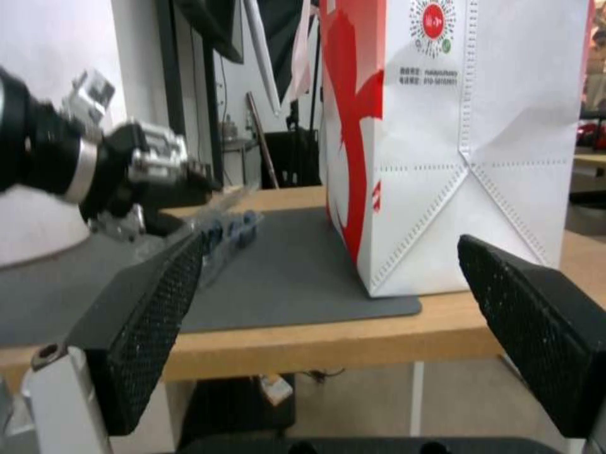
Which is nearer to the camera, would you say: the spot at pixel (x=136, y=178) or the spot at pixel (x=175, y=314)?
the spot at pixel (x=175, y=314)

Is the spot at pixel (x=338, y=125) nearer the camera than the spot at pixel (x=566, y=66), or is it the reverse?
the spot at pixel (x=566, y=66)

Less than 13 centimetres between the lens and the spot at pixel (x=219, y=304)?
no

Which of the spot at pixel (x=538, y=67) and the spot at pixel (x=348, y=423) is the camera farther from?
the spot at pixel (x=348, y=423)

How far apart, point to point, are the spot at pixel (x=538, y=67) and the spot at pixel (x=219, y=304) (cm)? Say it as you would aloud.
thirty-four centimetres

